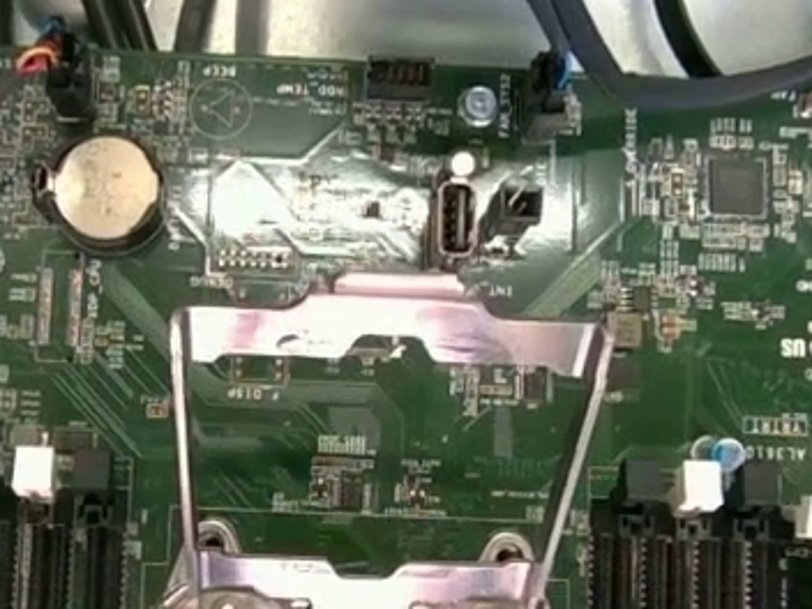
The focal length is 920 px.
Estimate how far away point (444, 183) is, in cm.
16.6
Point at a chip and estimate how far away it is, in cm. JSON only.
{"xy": [737, 176], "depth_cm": 17.9}
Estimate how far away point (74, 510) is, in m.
0.17
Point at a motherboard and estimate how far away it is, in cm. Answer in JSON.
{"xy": [799, 298], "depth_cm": 17.8}
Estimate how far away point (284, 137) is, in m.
0.18
